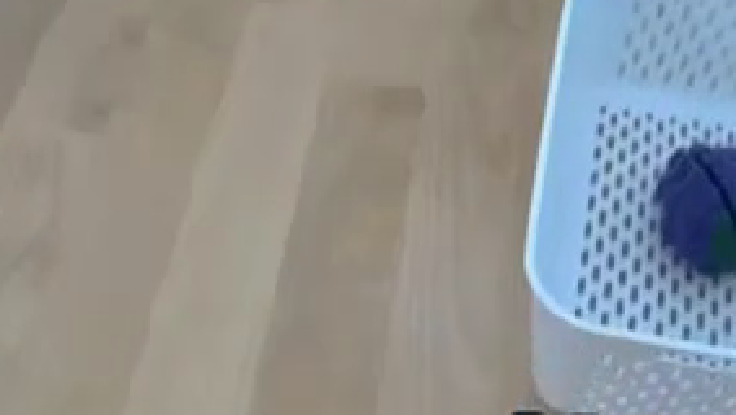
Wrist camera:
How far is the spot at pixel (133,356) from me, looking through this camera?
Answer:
Approx. 33.8 centimeters
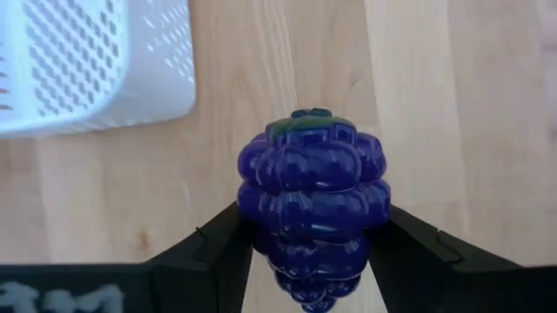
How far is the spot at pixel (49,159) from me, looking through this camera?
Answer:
Approx. 19.2 centimeters
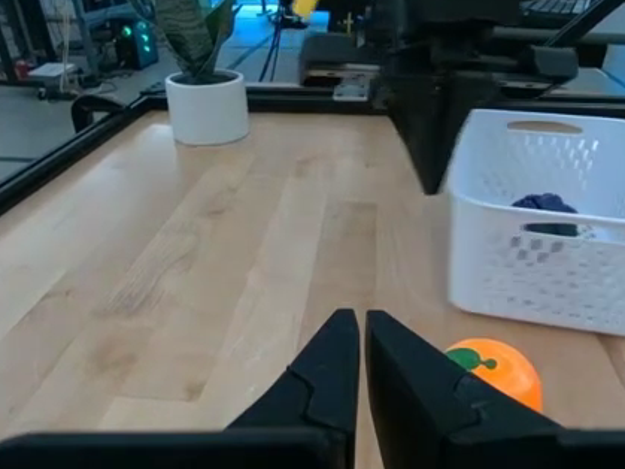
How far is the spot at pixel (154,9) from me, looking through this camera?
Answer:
Approx. 54.5 centimeters
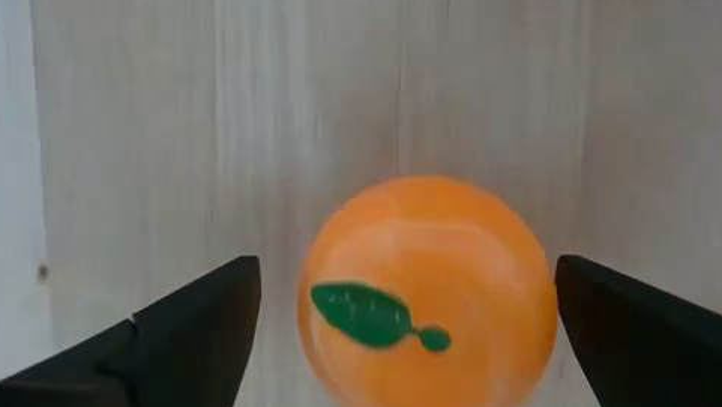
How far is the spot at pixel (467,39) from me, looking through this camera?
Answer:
Approx. 12.0 centimeters
